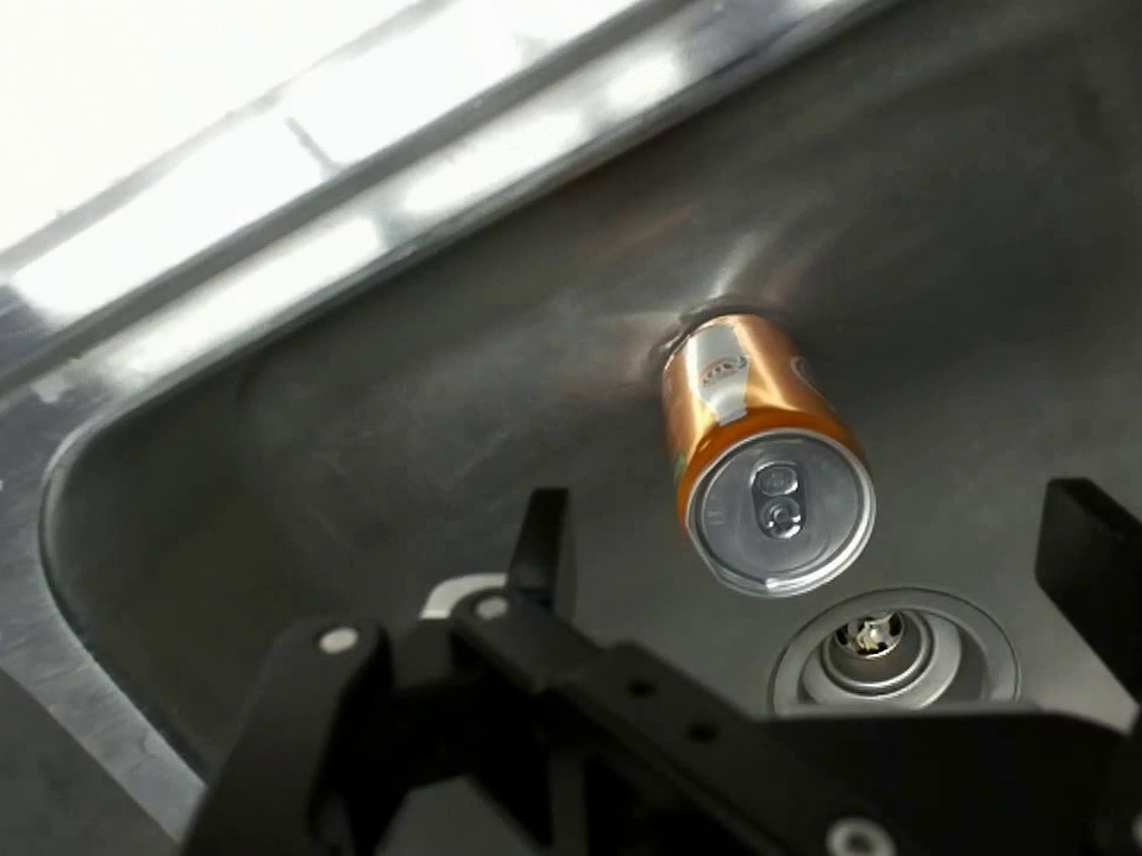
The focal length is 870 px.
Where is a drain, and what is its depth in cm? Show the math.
Position in the image: (907, 649)
Opposite edges: (783, 655), (1008, 643)
Span in the image = sqrt((1008 - 783)**2 + (655 - 643)**2) = 225 px
Actual span ~ 10.4 cm
Distance = focal length * actual span / span in the image = 870 * 10.4 / 225 = 40.2 cm
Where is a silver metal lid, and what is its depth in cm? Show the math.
Position in the image: (780, 507)
Opposite edges: (713, 570), (853, 456)
Span in the image = sqrt((853 - 713)**2 + (570 - 456)**2) = 181 px
Actual span ~ 5.4 cm
Distance = focal length * actual span / span in the image = 870 * 5.4 / 181 = 26.0 cm
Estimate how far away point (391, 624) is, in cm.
37.6
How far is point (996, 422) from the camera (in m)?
0.356
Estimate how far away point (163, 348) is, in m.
0.200
